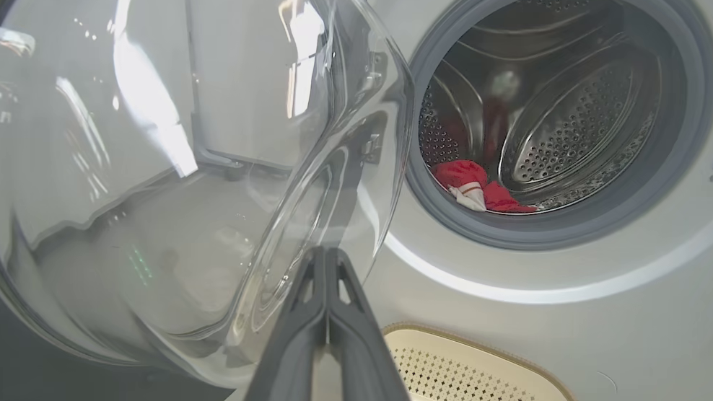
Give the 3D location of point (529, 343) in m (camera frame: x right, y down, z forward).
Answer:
(0.272, 0.226, 0.565)

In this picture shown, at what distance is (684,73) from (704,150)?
87 millimetres

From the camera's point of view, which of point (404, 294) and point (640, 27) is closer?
point (640, 27)

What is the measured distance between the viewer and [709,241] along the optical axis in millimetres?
424

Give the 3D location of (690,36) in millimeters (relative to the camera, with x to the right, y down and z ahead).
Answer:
(330, -162, 369)

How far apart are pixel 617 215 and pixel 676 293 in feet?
0.43

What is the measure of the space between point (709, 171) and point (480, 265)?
26.8 cm

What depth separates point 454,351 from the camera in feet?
1.82

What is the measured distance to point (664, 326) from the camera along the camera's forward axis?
1.597 feet

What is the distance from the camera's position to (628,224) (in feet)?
1.49

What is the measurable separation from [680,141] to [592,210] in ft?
0.36

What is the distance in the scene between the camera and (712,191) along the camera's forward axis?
16.18 inches

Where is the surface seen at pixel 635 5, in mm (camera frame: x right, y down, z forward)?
(281, -197, 378)

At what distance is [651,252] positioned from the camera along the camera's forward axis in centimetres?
45.3

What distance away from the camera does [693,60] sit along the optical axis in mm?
376

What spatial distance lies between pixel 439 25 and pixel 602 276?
0.38 metres

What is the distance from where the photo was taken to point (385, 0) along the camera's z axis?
0.41 m

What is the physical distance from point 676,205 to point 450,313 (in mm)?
310

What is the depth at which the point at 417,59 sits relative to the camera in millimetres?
432

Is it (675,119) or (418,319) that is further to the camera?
(418,319)

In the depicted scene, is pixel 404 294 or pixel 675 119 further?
pixel 404 294
